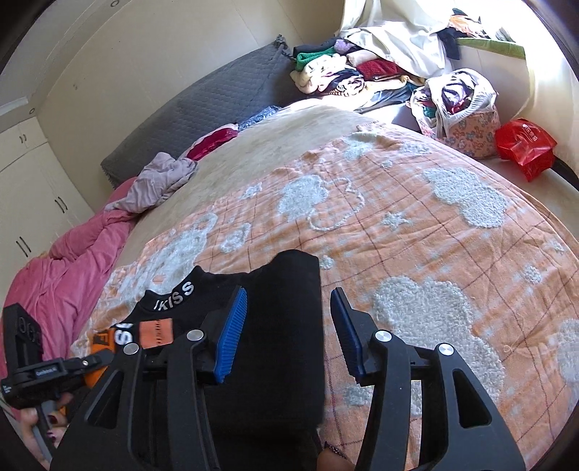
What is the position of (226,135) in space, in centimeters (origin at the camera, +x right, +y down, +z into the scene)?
(-43.7, -72.5, 141.6)

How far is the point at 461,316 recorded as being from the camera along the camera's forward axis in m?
0.129

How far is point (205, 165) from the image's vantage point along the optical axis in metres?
1.136

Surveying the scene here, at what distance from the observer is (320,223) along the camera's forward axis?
0.977 ft

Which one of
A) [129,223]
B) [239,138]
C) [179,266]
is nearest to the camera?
[179,266]

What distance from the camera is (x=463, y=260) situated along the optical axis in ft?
0.526

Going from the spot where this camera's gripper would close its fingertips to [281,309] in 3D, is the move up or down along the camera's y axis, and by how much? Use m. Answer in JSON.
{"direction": "down", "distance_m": 0.032}

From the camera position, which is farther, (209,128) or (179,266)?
(209,128)

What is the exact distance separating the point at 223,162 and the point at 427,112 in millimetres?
1121

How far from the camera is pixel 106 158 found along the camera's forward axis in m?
1.685

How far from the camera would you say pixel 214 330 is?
81 mm

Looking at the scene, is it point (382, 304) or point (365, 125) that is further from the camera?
point (365, 125)

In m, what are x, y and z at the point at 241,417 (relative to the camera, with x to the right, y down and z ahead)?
(-0.039, 0.150, 0.136)

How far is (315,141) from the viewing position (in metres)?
0.576

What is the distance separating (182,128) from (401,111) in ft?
5.779

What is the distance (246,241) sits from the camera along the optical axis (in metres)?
0.357

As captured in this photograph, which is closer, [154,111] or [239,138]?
[239,138]

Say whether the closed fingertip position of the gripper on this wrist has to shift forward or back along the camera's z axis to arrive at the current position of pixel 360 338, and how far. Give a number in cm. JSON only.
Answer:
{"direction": "back", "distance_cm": 5.3}

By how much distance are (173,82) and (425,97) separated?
2123mm

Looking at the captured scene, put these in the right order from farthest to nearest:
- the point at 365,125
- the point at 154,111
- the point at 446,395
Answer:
the point at 154,111 > the point at 365,125 > the point at 446,395

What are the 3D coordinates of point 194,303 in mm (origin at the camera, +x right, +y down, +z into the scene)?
(-132, 93, 286)

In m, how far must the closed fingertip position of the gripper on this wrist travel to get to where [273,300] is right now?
0.094

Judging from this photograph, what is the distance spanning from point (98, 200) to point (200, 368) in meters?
3.113

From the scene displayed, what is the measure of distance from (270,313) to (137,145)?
2.275m

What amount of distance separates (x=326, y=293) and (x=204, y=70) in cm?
226.8

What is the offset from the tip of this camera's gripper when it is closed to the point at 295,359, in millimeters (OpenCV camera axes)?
(5, 65, 36)

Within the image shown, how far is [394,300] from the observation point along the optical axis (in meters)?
0.175
